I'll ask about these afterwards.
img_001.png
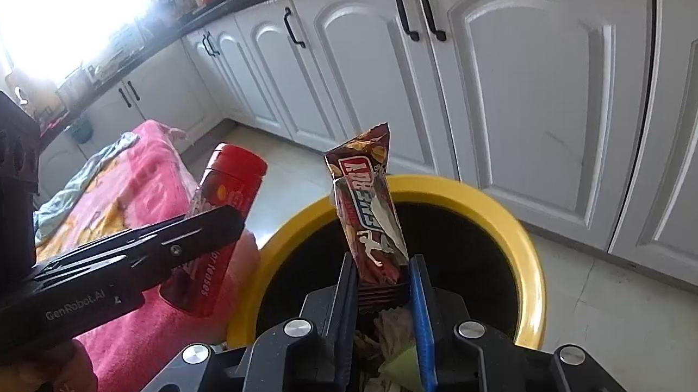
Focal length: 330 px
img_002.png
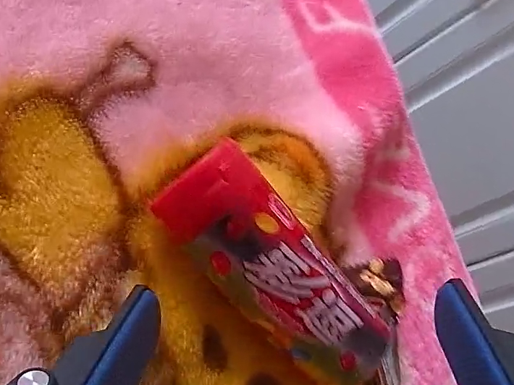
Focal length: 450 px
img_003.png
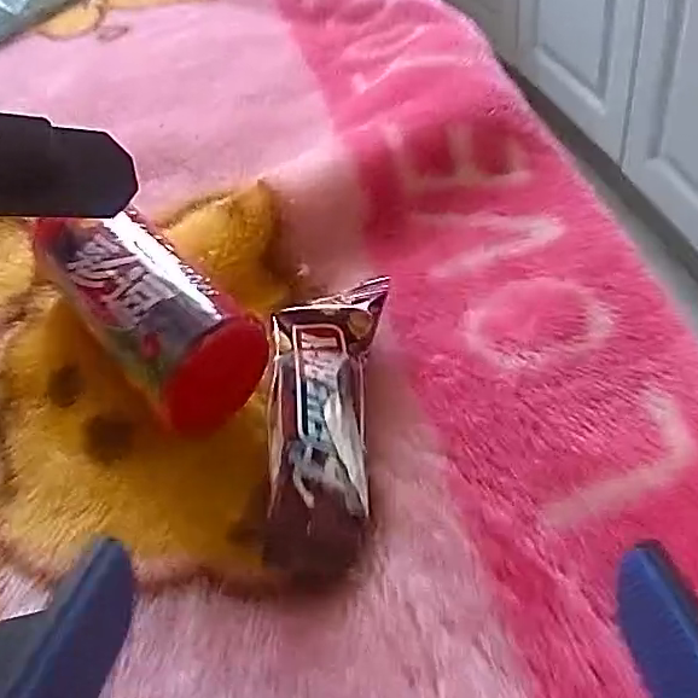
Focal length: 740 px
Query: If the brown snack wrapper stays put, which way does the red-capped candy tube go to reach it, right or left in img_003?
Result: Right
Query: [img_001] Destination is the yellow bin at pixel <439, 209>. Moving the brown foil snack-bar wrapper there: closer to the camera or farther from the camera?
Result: Farther
